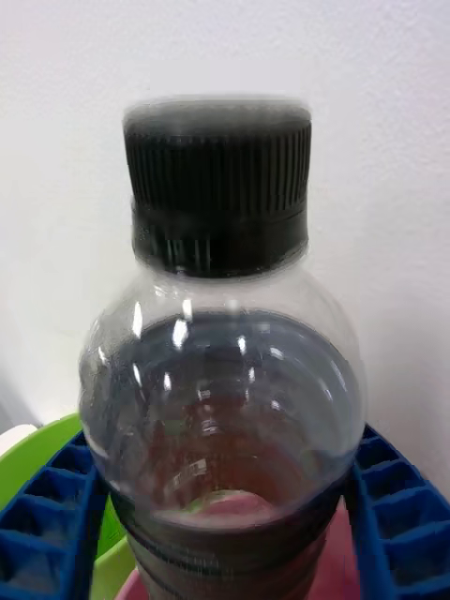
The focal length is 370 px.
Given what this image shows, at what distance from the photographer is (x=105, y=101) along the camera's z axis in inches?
12.33

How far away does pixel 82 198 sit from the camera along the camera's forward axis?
374mm

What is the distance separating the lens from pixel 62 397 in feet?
1.979

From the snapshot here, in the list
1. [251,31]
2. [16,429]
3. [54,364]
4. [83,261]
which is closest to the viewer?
[251,31]

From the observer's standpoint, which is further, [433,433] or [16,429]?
[16,429]

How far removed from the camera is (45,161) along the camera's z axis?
367 millimetres

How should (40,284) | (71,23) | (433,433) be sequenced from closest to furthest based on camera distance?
(71,23) < (433,433) < (40,284)

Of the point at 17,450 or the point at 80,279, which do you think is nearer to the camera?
the point at 17,450

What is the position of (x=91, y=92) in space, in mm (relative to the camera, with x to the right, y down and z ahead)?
(-111, -181, 313)

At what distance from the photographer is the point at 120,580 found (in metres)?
0.224

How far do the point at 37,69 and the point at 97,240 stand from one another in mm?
160

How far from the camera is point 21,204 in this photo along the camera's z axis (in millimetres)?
412

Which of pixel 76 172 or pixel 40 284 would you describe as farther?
pixel 40 284

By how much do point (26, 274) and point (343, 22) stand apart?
432 millimetres

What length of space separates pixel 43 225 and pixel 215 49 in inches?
10.55

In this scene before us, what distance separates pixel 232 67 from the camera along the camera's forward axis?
0.862 ft

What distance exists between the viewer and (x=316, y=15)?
0.228 meters

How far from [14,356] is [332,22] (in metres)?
0.633

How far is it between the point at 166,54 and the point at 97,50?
6.3 cm

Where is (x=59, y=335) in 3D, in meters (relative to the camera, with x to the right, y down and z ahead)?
(-0.226, 0.045, 0.513)

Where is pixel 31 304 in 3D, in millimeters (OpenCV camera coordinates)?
(-261, 2, 504)

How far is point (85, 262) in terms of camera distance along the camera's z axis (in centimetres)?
41.8

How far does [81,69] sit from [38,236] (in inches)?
7.69
